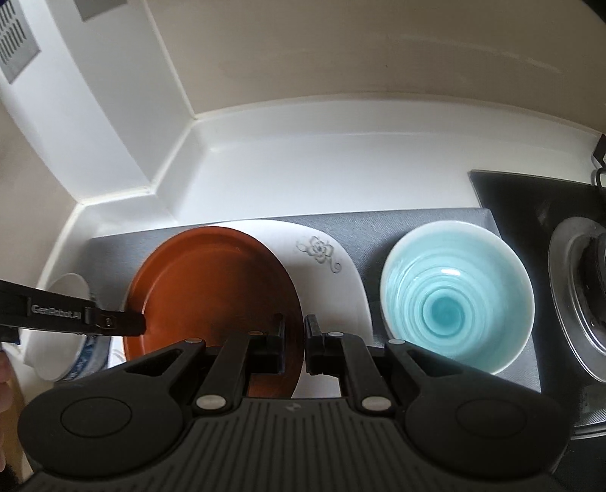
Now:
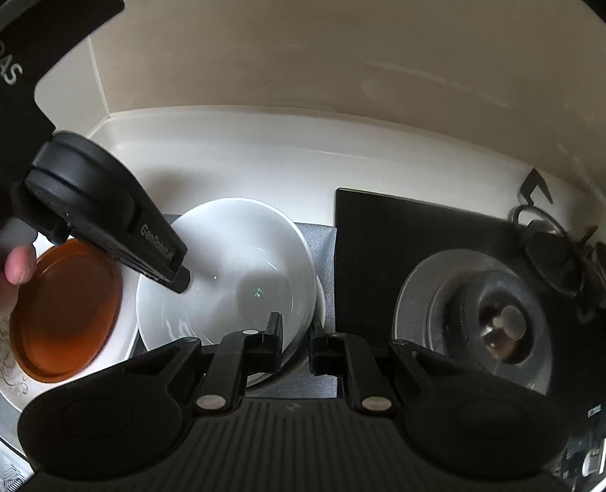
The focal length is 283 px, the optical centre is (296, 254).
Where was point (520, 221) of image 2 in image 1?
[602, 184]
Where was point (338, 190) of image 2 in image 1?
[472, 172]
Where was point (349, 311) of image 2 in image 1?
hidden
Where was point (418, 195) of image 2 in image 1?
[529, 170]
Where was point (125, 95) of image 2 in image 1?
[211, 92]
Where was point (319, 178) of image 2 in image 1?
[450, 162]
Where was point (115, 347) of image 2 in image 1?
hidden
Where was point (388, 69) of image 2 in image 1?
[488, 53]
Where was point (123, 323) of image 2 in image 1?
hidden
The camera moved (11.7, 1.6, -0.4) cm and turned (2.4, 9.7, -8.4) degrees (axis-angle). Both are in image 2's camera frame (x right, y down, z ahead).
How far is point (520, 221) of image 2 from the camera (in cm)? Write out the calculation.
Same point in image 1: (602, 184)
Lens distortion: too large to triangulate
Depth by eye: about 30.1 cm
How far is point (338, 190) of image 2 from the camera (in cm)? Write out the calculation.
Same point in image 1: (472, 172)
Lens distortion: too large to triangulate
Depth by eye: about 30.7 cm
